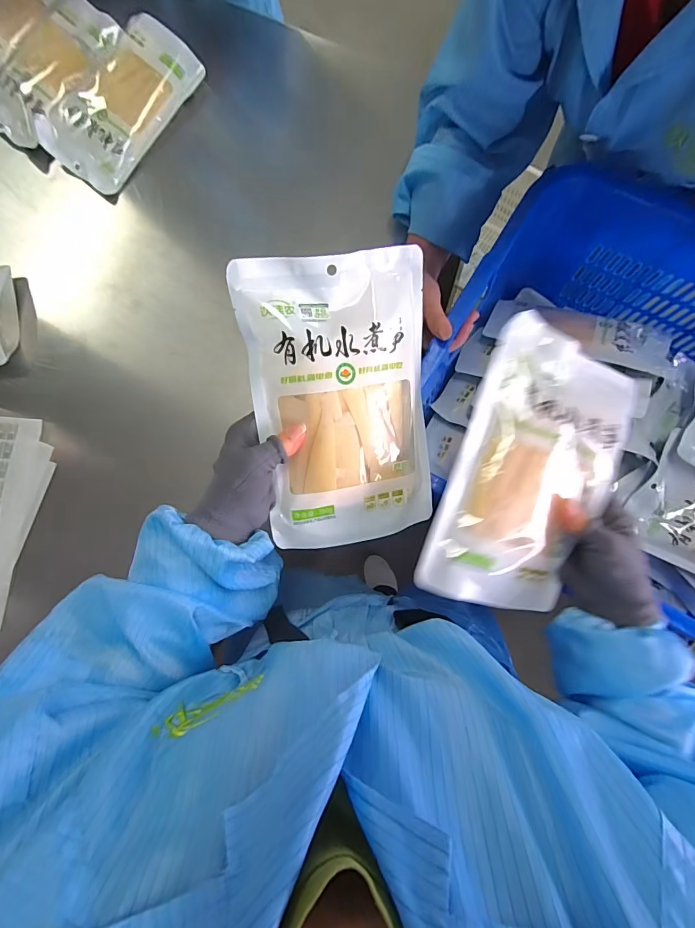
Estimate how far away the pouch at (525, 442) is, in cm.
37.5
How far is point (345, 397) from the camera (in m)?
0.353
